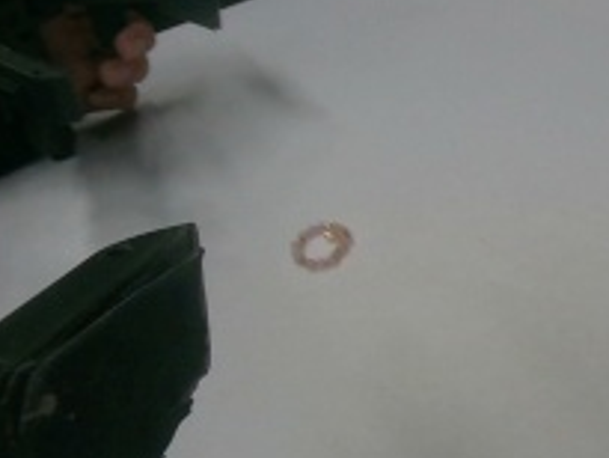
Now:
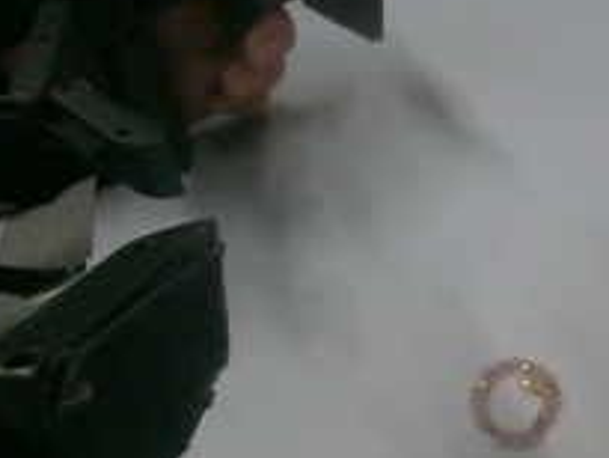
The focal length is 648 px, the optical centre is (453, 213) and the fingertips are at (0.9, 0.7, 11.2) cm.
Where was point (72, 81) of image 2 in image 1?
out of view
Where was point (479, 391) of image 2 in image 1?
[296, 242]
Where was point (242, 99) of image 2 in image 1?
[116, 88]
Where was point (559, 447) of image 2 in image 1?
[349, 265]
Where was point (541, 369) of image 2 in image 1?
[339, 226]
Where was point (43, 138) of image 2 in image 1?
out of view
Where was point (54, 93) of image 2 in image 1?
out of view
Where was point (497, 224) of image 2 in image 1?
[316, 153]
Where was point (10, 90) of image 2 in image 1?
out of view
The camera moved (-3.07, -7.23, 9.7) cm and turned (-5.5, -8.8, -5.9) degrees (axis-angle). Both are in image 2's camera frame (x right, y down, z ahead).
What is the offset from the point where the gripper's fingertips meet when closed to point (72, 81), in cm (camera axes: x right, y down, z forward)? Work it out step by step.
Same point in image 1: out of view, so can't triangulate
Estimated depth ≈ 18.2 cm
Right of the camera = (x - centre x) * depth / focal length = (72 - 453) * 18.2 / 648 = -10.7 cm
Down from the camera = (y - centre y) * depth / focal length = (81 - 213) * 18.2 / 648 = -3.7 cm
Offset = (right, down, depth) - fingertips = (-10.7, -3.7, 18.2) - (0.9, 0.7, 11.2) = (-11.6, -4.4, 7.0) cm
Between the fingers? no
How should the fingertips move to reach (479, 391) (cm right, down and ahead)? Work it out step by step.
Same point in image 1: (296, 242)
Lens distortion: small
Without the rotation = (296, 242) rotated by (5.5, 8.8, 5.9) degrees = (399, 169)
Disparity in y = 169 - 391 = -222 px
Pixels from centre = 169 - 213 = -44 px
Depth = (focal length * move down - pixels from centre * move ahead) / disparity = (648 * (-7.23) - (-44) * 9.7) / (-222) = (-4685.04 - (-426.8)) / (-222) = -4258.24 / (-222) = 19.2 cm
Right of the camera = (x - centre x) * depth / focal length = (479 - 453) * 19.2 / 648 = 0.8 cm
Down from the camera = (y - centre y) * depth / focal length = (391 - 213) * 19.2 / 648 = 5.3 cm
Offset = (right, down, depth) - fingertips = (0.8, 5.3, 19.2) - (0.9, 0.7, 11.2) = (-0.1, 4.6, 8.0) cm
Between the fingers? no
